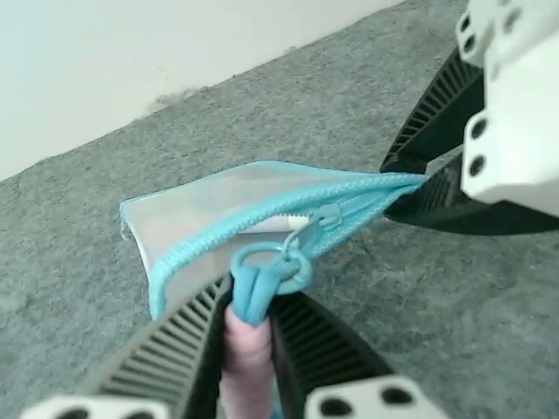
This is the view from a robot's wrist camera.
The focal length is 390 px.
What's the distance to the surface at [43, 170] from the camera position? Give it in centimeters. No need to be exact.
43

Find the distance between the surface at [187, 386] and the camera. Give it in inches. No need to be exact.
3

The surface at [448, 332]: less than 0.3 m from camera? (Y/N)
Y

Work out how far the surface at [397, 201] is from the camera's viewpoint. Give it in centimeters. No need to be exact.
16

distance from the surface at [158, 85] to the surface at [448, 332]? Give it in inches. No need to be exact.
15

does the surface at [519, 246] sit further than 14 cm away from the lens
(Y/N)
Y

